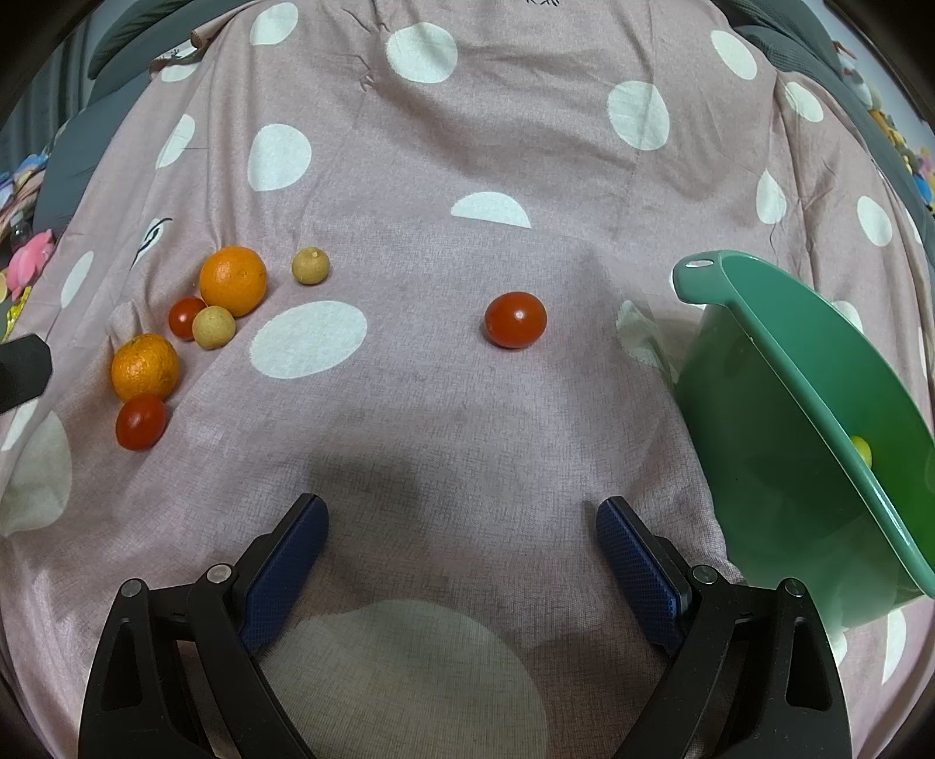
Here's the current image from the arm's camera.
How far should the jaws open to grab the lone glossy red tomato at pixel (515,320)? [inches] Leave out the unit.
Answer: 1.3
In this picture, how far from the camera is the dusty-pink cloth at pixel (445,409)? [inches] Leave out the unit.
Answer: 6.0
